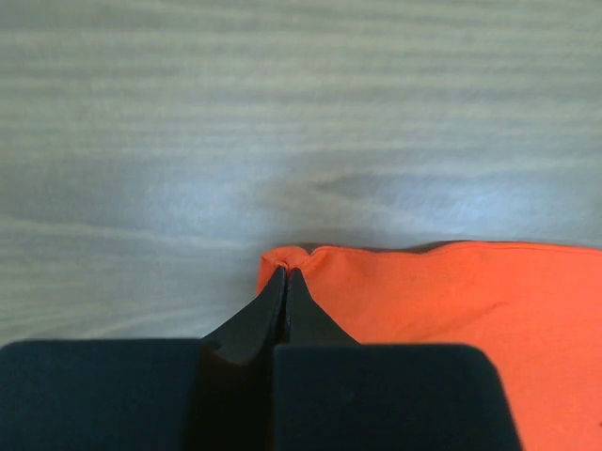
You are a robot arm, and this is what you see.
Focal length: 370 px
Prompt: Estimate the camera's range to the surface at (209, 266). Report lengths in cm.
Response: 16.9 centimetres

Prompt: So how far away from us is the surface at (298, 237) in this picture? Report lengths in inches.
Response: 6.7 inches

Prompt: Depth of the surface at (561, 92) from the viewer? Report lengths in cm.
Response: 16.6 centimetres

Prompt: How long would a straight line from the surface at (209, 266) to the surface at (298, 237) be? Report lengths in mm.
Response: 43 millimetres

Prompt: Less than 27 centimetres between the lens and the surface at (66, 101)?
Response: yes

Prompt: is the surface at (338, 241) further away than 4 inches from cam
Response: yes

